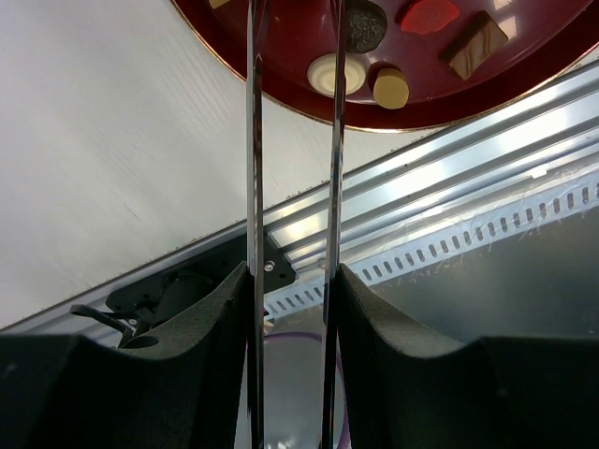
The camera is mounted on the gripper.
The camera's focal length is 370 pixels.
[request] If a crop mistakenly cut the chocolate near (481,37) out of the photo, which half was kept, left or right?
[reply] left
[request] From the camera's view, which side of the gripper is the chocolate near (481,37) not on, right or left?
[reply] left
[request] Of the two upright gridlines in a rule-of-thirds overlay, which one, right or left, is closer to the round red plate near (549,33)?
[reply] right
